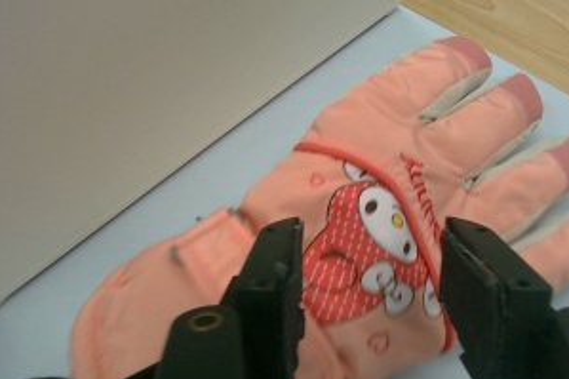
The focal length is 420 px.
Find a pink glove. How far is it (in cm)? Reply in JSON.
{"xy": [383, 237], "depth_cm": 13.3}
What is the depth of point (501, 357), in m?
0.07
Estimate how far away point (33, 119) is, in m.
0.16
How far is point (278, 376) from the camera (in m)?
0.08
